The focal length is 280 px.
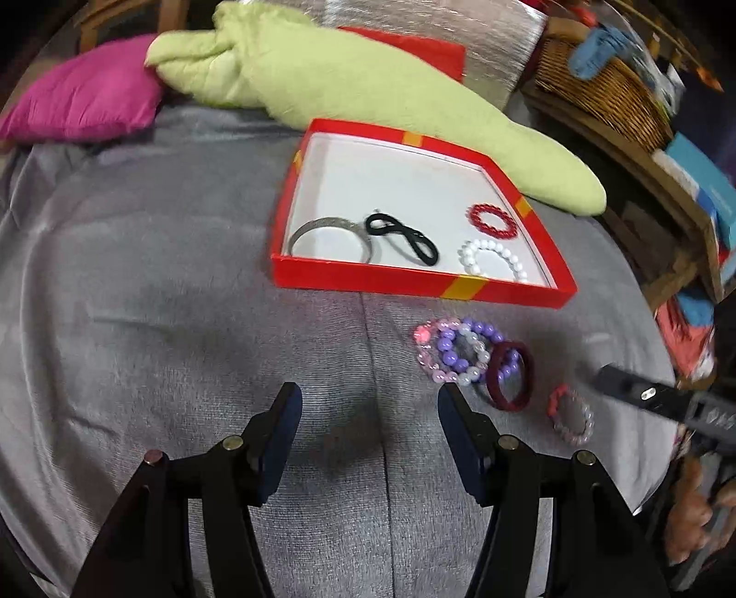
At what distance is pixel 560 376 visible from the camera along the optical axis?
0.189 metres

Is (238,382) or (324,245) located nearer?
(238,382)

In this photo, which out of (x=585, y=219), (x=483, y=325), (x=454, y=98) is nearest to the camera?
(x=483, y=325)

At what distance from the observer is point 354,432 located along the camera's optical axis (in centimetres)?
13.9

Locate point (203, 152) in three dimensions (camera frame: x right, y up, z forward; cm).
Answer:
(-21.6, 21.5, 28.0)

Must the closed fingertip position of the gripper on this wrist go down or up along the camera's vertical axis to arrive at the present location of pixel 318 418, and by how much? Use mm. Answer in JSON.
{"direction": "down", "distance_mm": 19}

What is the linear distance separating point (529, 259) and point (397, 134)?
9.42 inches

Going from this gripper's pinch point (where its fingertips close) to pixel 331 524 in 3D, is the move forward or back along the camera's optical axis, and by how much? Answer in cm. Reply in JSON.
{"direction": "back", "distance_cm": 2.1}

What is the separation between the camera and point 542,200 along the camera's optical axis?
40.5 cm

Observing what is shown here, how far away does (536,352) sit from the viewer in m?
0.198

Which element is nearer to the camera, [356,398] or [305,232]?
[356,398]

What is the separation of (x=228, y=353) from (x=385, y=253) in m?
0.136

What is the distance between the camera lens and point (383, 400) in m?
0.151

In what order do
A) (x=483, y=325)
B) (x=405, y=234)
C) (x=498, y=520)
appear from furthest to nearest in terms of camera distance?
(x=405, y=234) → (x=483, y=325) → (x=498, y=520)

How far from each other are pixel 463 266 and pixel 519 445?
0.594 ft

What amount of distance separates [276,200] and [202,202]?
2.88 inches

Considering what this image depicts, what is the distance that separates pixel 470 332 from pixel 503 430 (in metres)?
0.068

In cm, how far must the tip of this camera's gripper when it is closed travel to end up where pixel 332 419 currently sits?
2.8

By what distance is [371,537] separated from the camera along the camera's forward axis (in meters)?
0.110

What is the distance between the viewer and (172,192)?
0.219 meters

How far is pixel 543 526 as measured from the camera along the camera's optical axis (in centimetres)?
12.1

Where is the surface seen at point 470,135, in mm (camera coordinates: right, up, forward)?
(151, 266, 333)

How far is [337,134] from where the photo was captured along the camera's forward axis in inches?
12.66

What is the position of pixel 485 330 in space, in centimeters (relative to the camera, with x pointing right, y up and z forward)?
(8.5, -1.1, 19.1)

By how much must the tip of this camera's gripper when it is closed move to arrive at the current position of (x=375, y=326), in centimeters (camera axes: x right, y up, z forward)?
(0.5, 2.8, 4.8)

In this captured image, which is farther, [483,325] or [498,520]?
[483,325]

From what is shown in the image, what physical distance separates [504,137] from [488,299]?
0.315 meters
